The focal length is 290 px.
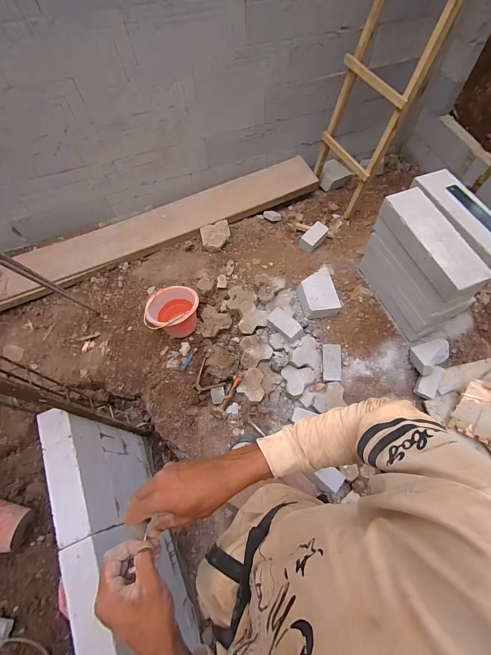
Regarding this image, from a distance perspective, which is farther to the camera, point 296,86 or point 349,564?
point 296,86

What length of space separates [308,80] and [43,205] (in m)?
1.840

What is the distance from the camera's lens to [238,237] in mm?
2108

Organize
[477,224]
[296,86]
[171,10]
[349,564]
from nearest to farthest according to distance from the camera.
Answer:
1. [349,564]
2. [477,224]
3. [171,10]
4. [296,86]

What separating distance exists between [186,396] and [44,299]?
1193 mm

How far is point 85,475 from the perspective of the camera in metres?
0.987

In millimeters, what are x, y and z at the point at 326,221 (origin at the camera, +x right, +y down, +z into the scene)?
(609, -738, 2144)

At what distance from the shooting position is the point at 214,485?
0.345 m

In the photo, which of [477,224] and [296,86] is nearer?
[477,224]

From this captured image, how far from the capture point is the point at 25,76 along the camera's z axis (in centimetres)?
164.2

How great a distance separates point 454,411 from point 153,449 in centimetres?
170.7

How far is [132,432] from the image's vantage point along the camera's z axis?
1.546m

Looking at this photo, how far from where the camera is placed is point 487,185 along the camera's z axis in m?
1.968

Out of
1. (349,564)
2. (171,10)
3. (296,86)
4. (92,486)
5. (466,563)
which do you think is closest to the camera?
(466,563)

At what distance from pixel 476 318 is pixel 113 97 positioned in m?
2.447

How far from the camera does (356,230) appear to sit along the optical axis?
2.042m

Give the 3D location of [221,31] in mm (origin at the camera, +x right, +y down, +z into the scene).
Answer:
(-104, -1506, 1717)

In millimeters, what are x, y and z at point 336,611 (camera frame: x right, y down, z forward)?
(61, 193, 166)

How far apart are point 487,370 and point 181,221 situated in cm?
221.1

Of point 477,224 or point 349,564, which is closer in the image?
point 349,564

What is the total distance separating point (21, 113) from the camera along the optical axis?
5.654 ft

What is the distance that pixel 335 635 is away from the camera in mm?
156

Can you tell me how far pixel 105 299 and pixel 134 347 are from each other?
1.440ft
